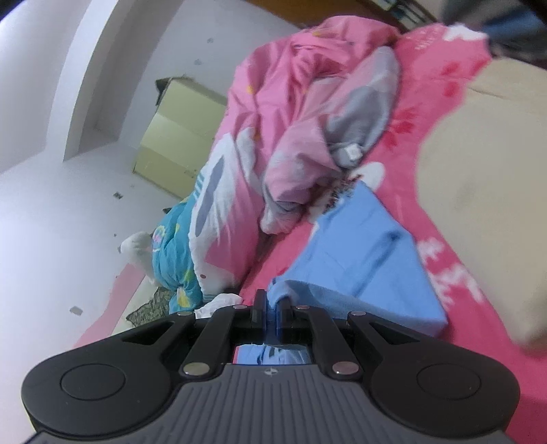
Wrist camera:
**Question:** Depth of the shirt at (359,260) minus depth of the beige folded cloth at (478,188) (inches)? Roughly is fine. Tell me briefly.
**Answer:** Around 8in, I think.

**Question:** distance camera the surface at (159,178)
(in inches) Roughly is fine. Tell me briefly.
**Answer:** Its depth is about 92in.

**Question:** Looking at this photo, is the crumpled pink quilt at (307,120) or the surface at (244,162) farther from where the picture was taken? Tell me briefly.
**Answer:** Looks like the surface at (244,162).

**Question:** How far from the camera would you say the surface at (245,172) is (inches)? Roughly is fine. Tell me briefly.
**Answer:** Depth: 28in.

**Question:** I need the actual distance from the crumpled pink quilt at (307,120) to the shirt at (359,260), not the on-screen one. (in inches) Roughly is fine. Tell me briefly.
**Answer:** Around 15in.

